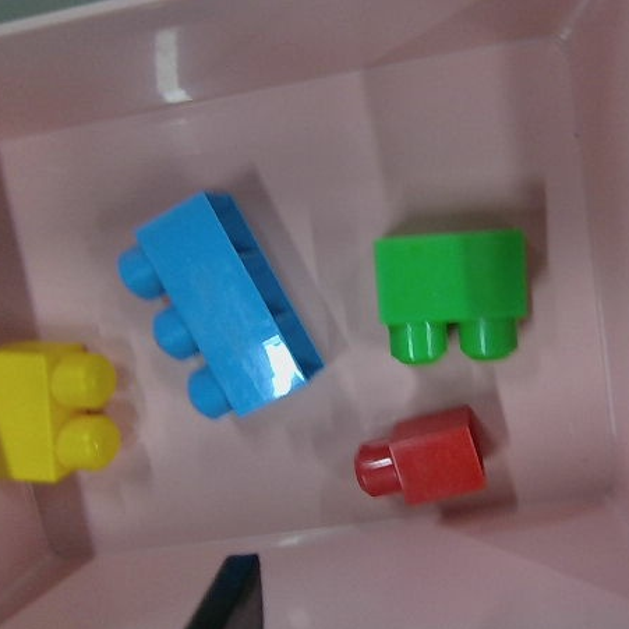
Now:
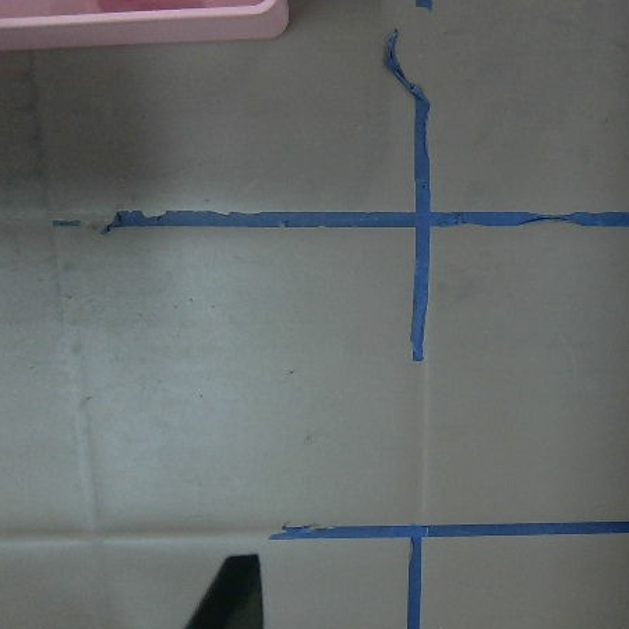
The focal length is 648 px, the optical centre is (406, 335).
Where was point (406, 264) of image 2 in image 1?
out of view
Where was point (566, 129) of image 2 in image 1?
out of view
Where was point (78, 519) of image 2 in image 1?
out of view
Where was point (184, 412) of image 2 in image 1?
out of view
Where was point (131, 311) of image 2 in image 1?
out of view
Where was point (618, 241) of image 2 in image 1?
out of view
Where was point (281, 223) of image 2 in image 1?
out of view
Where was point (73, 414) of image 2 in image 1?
out of view
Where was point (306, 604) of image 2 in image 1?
out of view
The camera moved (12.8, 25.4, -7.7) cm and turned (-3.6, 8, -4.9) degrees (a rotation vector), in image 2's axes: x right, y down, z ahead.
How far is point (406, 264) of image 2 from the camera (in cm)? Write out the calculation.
Same point in image 1: out of view, so can't triangulate
Depth ≈ 45.0 cm
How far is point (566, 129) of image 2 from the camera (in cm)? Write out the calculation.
Same point in image 1: out of view, so can't triangulate
Depth ≈ 43.4 cm
